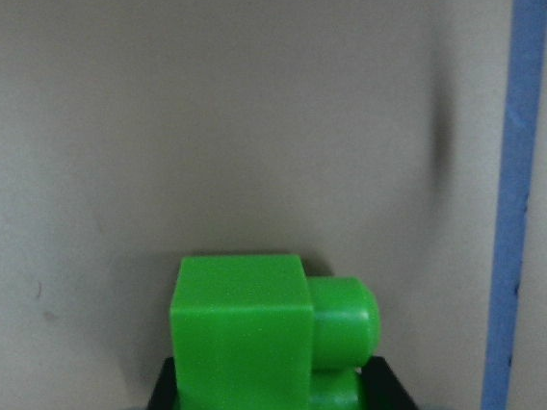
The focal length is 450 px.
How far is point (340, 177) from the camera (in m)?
0.14
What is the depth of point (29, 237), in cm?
14.5
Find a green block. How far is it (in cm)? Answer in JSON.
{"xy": [261, 329], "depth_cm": 11.7}
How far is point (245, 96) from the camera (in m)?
0.13
